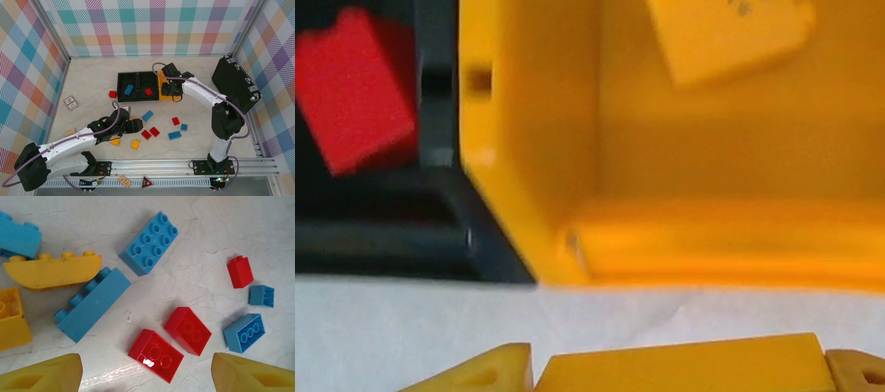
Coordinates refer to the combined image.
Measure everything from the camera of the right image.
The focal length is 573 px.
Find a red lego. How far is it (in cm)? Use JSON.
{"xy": [350, 90], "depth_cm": 17.0}
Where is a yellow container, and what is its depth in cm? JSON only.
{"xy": [529, 36], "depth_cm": 13.1}
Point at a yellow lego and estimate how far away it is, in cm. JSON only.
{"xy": [679, 390], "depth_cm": 7.8}
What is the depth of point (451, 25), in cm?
12.0
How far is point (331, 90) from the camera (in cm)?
17.1
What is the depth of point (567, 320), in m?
0.203
